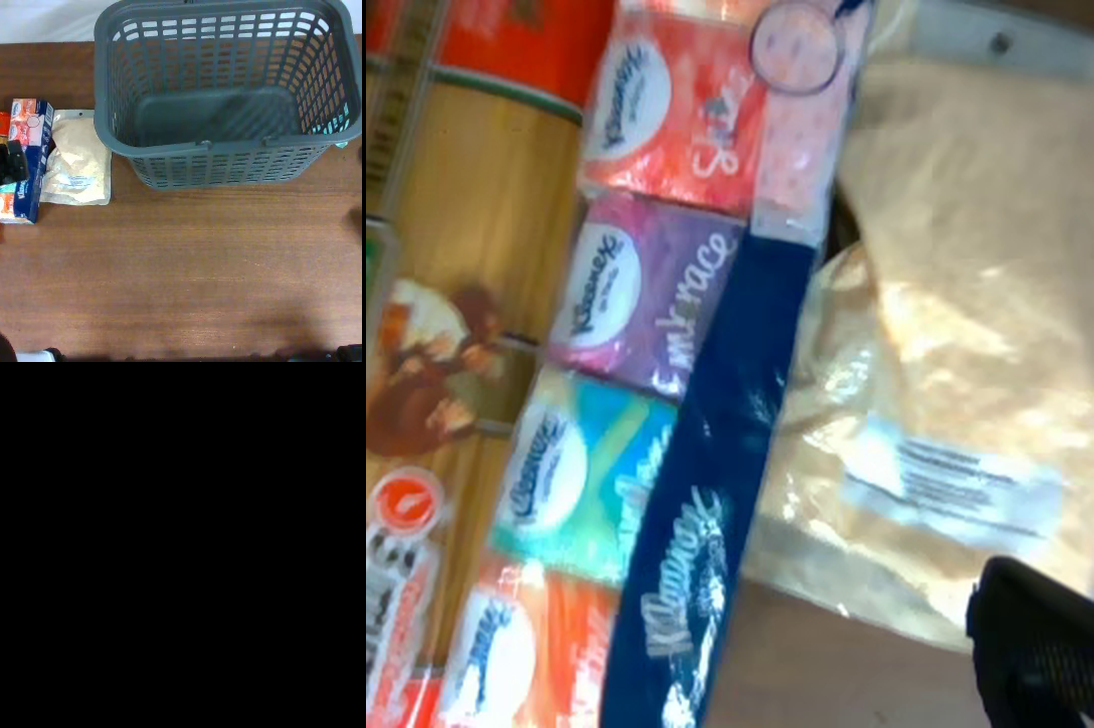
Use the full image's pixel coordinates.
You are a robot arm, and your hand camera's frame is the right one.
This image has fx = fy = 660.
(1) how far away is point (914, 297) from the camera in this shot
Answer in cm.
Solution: 23.3 centimetres
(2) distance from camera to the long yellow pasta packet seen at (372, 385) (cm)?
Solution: 18.9 centimetres
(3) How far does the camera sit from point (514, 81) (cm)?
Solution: 20.3 centimetres
